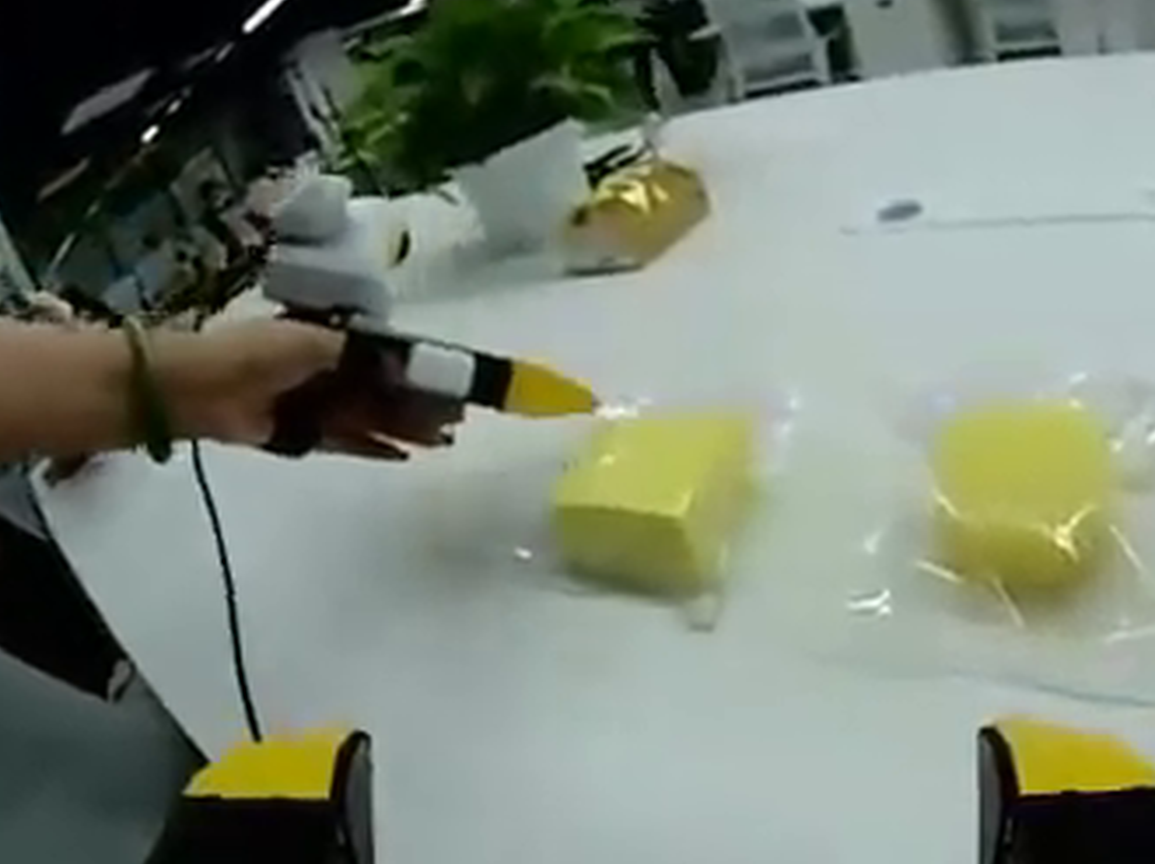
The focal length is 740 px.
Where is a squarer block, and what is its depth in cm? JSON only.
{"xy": [652, 498], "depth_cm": 31.5}
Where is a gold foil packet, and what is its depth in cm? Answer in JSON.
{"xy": [642, 211], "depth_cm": 66.9}
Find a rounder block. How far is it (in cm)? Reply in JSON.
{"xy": [1020, 491], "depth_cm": 24.5}
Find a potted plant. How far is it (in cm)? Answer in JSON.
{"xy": [495, 61], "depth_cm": 72.4}
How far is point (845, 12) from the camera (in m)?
2.831
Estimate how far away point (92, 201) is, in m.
4.207
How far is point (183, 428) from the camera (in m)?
0.314
